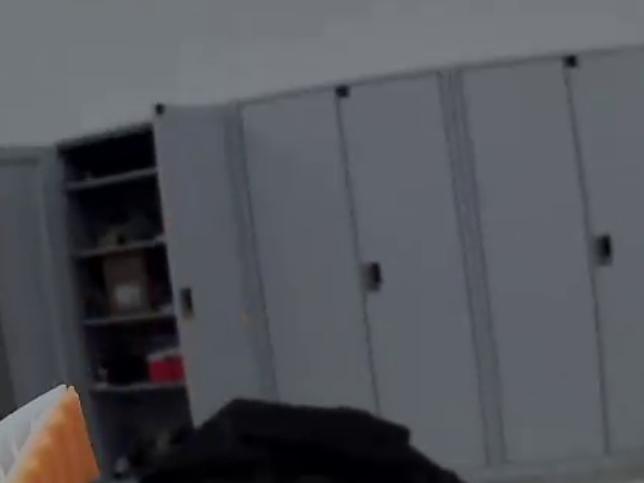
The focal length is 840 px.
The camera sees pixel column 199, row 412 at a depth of 337 centimeters.
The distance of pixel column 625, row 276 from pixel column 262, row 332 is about 159 centimeters.
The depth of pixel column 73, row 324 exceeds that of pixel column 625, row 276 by 64 centimeters.
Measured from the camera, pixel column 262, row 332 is 370 centimeters away.
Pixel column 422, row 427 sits 353 centimeters from the camera.
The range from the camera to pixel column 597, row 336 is 332 centimeters.
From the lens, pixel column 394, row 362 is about 355 centimeters away.
